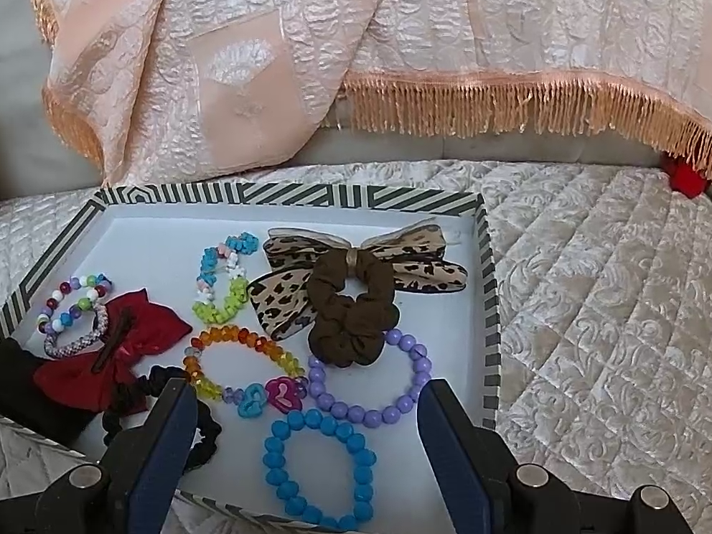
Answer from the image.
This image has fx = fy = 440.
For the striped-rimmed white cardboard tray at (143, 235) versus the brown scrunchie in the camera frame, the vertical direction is up.
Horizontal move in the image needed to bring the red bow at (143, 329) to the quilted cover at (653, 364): right.
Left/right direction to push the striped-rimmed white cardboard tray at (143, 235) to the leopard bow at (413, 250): right.
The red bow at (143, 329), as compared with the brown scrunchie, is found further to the left in the image.
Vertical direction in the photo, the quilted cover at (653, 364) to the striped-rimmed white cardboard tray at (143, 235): up.
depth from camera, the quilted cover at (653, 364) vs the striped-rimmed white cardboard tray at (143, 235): closer
